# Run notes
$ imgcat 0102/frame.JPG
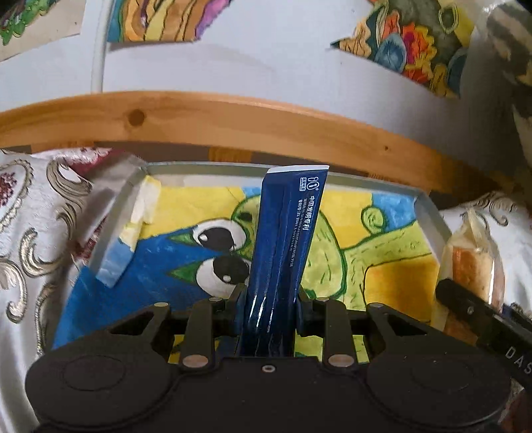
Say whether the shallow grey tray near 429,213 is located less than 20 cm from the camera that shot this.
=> No.
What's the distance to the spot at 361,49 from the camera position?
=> Somewhere near 25 cm.
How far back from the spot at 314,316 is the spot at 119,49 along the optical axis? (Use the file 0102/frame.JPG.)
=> 10 cm more distance.
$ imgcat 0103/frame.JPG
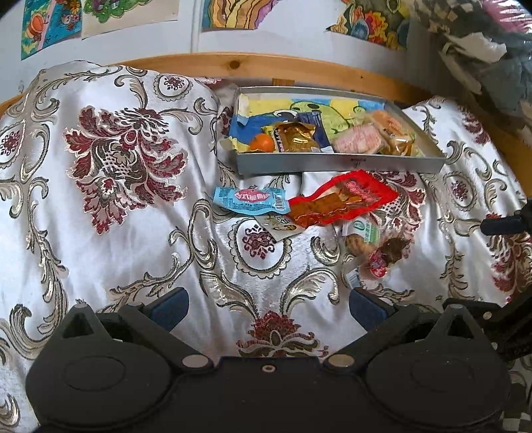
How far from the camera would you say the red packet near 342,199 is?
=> I'd say 29 cm.
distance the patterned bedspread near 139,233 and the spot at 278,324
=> That's roughly 15 cm.
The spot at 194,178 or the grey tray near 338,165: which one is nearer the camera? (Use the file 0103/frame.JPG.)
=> The nearer one is the spot at 194,178.
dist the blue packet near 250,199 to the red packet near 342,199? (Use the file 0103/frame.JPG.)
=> Around 11 cm.
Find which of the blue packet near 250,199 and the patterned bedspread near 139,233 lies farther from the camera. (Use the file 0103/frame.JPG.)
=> The blue packet.
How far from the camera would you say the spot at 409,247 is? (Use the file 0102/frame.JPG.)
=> About 25 cm from the camera.
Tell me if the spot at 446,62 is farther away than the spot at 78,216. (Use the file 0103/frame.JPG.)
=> Yes.
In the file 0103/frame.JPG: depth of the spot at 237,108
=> The depth is 42 cm.
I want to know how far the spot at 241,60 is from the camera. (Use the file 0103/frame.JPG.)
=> About 42 cm.
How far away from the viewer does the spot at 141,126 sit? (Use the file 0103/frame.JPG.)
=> It's about 25 cm away.
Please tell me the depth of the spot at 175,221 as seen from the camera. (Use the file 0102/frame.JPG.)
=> The spot at 175,221 sits about 23 cm away.
